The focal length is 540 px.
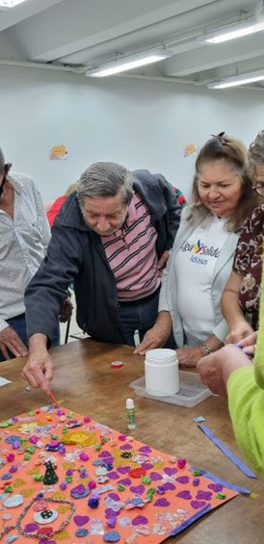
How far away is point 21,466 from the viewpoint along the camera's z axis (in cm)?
115

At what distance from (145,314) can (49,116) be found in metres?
5.50

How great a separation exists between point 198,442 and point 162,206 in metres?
1.14

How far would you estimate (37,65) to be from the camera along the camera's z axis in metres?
6.78

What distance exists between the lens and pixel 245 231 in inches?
68.4

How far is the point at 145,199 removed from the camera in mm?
2102

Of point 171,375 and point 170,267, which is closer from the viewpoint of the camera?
point 171,375

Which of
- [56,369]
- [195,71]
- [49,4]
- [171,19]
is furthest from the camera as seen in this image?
[195,71]

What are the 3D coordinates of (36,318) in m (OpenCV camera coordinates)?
(-0.31, 0.15, 1.77)

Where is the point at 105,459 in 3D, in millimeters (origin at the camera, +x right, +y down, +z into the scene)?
(-57, 403, 1153)

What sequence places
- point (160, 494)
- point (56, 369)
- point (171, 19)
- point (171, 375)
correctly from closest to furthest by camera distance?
point (160, 494), point (171, 375), point (56, 369), point (171, 19)

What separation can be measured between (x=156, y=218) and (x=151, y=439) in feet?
3.51

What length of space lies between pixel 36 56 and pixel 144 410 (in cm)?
610

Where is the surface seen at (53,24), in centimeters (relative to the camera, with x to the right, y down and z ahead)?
(-88, -277, 618)

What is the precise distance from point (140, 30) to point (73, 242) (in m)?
5.14

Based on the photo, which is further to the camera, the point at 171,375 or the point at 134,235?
the point at 134,235

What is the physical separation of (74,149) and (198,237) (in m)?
5.69

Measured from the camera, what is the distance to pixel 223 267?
1.84 m

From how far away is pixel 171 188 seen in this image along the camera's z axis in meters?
2.35

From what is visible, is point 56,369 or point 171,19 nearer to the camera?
point 56,369

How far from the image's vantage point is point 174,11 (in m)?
5.19

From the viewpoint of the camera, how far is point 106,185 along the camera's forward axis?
1.77m

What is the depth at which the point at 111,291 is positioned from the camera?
1938 millimetres
